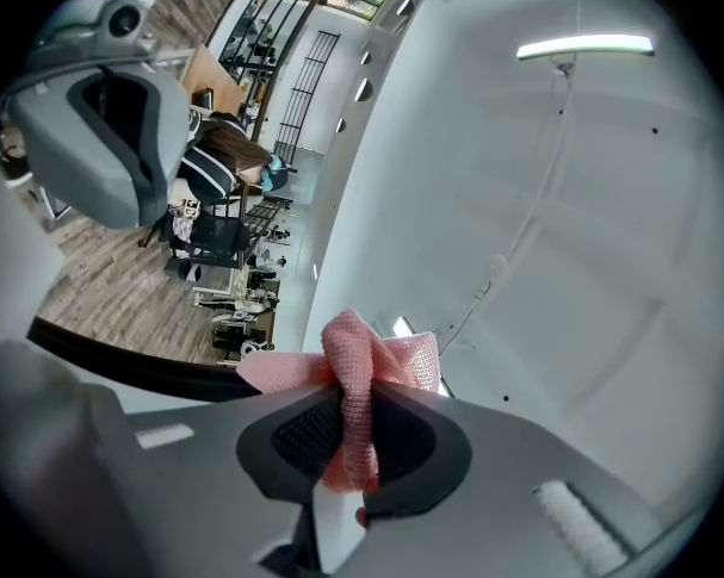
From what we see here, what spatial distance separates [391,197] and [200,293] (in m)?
3.511

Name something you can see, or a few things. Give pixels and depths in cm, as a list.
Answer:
- cloth [359, 370]: 9.9 cm

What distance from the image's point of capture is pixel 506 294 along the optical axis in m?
1.604

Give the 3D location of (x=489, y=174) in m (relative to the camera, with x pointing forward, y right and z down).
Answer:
(1.778, 1.612, -1.443)

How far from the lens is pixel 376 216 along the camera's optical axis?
241.1cm

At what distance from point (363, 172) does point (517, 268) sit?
6.697 ft

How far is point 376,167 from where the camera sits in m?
1.997

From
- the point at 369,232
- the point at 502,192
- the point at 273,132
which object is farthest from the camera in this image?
the point at 273,132

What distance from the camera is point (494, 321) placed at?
1668 mm

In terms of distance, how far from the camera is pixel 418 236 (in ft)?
8.961

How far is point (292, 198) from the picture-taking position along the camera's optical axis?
656.7 centimetres

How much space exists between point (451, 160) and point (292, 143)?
6.036 m

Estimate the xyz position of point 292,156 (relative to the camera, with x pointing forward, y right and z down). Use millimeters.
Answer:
(5593, -2560, -4951)

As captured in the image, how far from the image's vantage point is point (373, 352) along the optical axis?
0.107 metres

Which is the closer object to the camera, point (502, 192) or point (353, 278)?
point (502, 192)

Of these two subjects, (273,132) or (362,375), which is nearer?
(362,375)

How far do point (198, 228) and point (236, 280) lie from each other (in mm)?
1504

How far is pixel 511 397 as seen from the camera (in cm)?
130.0
